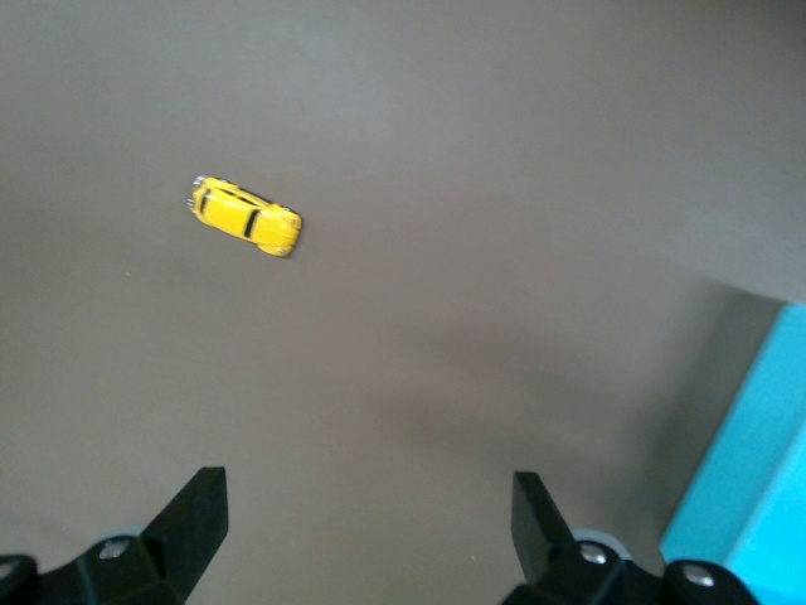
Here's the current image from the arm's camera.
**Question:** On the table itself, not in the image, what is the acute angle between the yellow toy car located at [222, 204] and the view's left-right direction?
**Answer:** 29°

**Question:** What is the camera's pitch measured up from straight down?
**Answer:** 13°

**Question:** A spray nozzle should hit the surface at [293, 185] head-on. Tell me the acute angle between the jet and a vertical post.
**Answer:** 0°

